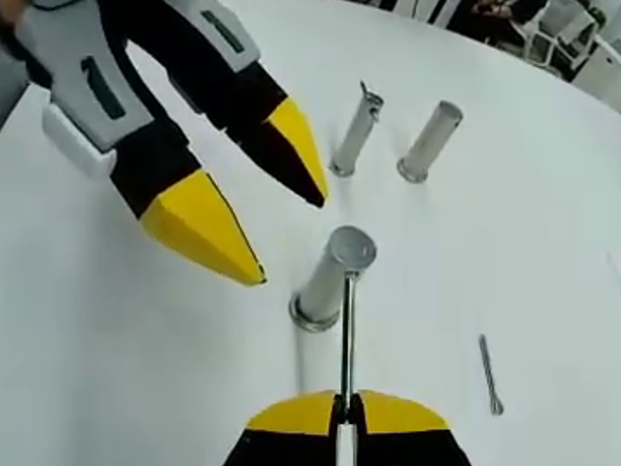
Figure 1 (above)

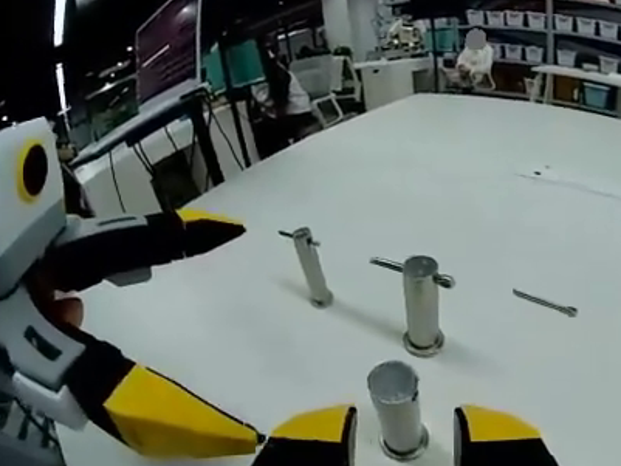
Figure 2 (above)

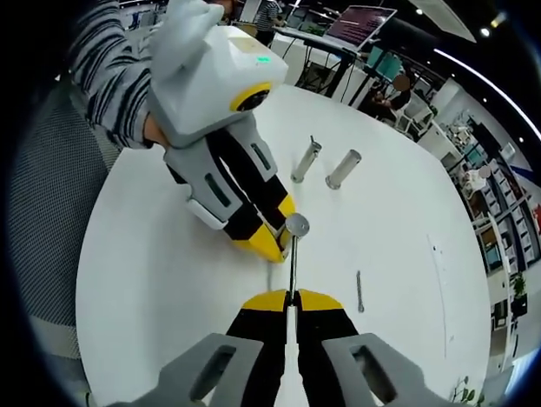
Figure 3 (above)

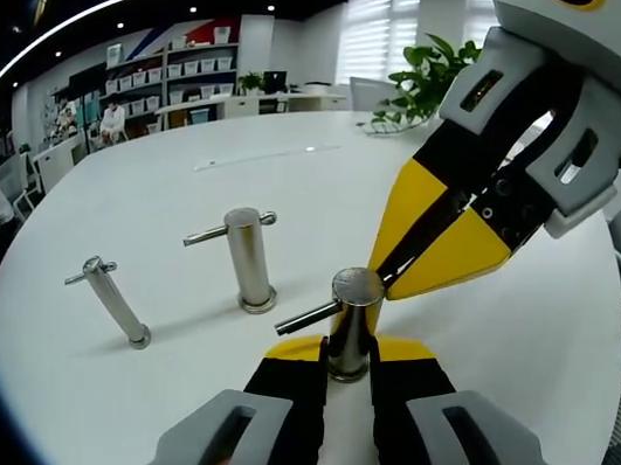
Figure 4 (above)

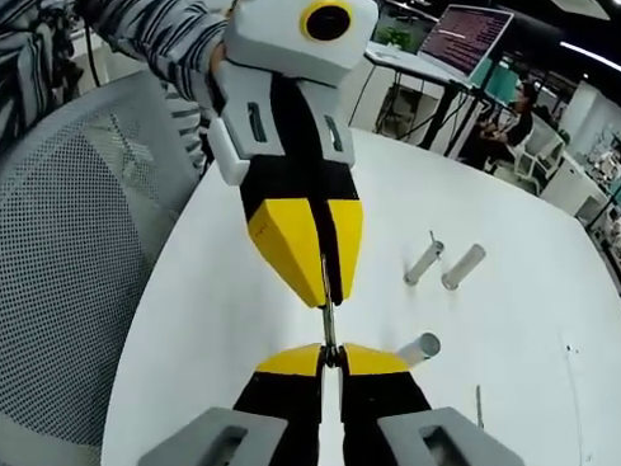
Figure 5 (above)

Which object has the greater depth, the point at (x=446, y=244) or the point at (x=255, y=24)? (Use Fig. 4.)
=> The point at (x=255, y=24)
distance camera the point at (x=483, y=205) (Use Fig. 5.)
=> 17.8 inches
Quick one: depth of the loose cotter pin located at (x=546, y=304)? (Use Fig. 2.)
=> 7.2 inches
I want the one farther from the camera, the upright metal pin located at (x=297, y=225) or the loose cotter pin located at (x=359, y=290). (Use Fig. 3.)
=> The loose cotter pin
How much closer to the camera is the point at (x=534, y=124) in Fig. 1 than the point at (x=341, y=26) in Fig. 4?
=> 108.0 inches
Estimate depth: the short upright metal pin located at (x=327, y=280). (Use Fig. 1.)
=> 5.9 inches
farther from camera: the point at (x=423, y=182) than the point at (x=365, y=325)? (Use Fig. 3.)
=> Yes
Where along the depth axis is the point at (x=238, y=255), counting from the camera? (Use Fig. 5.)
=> 10.3 inches
